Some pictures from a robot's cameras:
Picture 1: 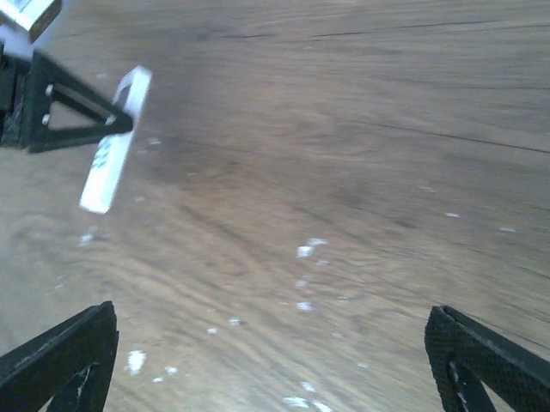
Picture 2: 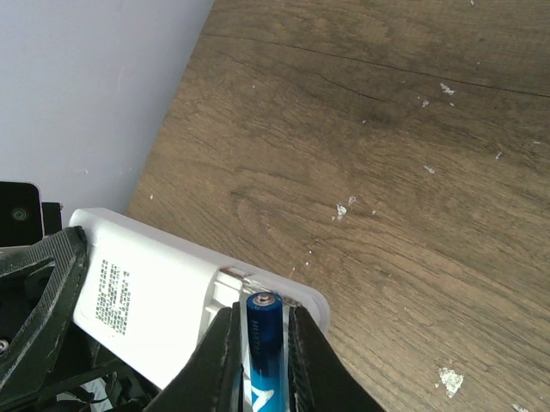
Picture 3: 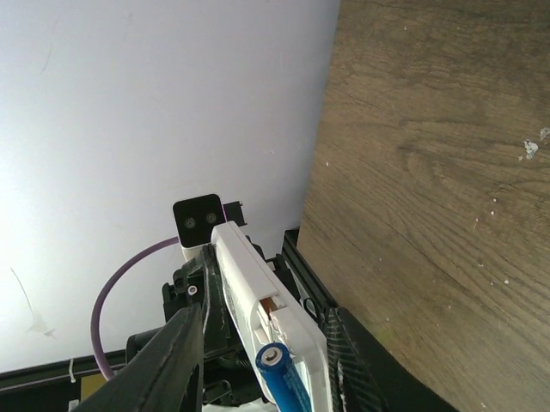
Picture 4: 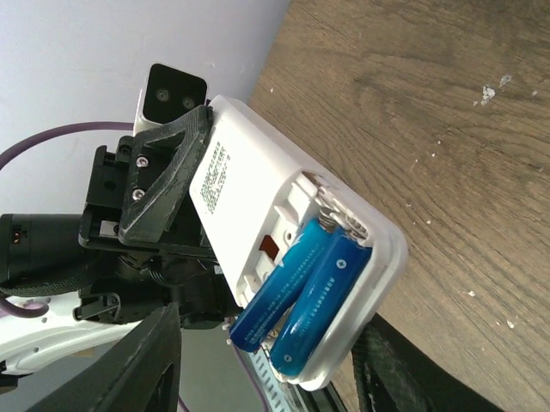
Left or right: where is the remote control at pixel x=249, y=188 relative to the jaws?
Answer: left
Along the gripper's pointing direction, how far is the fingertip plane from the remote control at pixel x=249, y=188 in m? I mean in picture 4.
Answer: 0.033 meters
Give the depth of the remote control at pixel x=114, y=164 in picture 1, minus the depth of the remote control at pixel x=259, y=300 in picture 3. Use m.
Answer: 0.160 meters
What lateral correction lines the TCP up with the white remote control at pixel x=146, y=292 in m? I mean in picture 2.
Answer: left 0.048 meters
